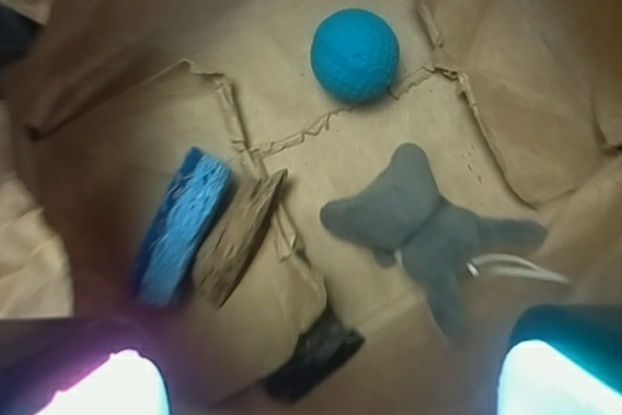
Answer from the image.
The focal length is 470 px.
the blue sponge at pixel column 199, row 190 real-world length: 6.9 centimeters
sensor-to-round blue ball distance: 20.3 centimeters
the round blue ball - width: 3.9 centimeters
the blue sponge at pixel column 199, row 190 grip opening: 2.3 centimeters
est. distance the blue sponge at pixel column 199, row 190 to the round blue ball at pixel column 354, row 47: 9.1 centimeters
